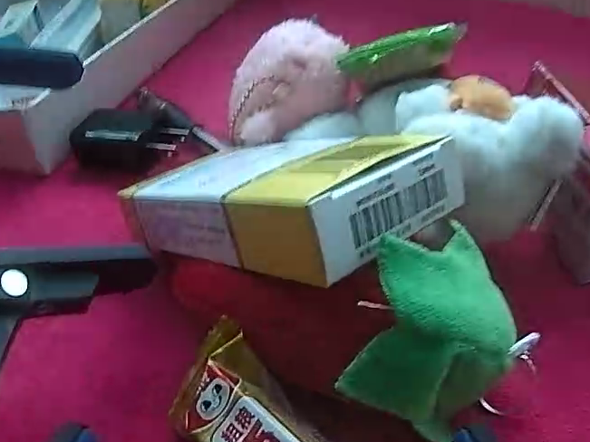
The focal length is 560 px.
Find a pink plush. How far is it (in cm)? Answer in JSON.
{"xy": [287, 79], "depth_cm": 20.6}
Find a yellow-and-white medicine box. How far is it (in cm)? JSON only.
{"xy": [296, 210], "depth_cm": 12.2}
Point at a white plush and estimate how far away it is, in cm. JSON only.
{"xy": [509, 151], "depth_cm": 16.0}
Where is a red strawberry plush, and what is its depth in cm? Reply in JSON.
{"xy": [283, 323], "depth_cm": 14.5}
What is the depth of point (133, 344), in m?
0.188
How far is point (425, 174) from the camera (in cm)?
13.7
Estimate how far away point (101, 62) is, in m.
0.271
